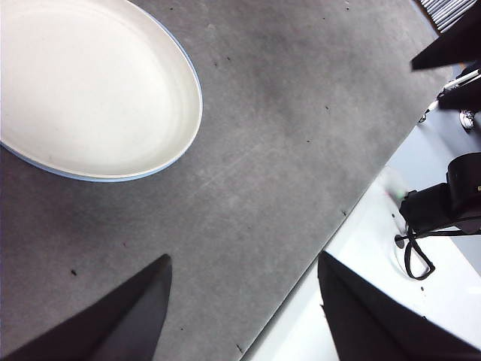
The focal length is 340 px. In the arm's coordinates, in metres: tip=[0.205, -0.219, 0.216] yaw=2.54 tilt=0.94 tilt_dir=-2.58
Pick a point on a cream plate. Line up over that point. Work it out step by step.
Cream plate: pixel (91, 86)
Going straight down, the gripper lands at: (133, 318)
Error right in the picture ≈ -0.071 m
Error up in the picture ≈ 0.190 m
Picture right, in the arm's axes = (cos(yaw), sin(yaw)) = (cos(2.54), sin(2.54)) = (-0.824, 0.566)
Picture up, in the arm's axes = (-sin(yaw), cos(yaw)) = (-0.566, -0.824)
Move = error right * picture right + error up * picture up = -0.071 * (-0.824, 0.566) + 0.190 * (-0.566, -0.824) = (-0.049, -0.197) m
Goal = tip + move = (0.205, -0.219) + (-0.049, -0.197) = (0.156, -0.416) m
Length of the move = sqrt((-0.049)^2 + (-0.197)^2) = 0.203 m
Lined up already (within 0.02 m)? 0.203 >= 0.02, so no
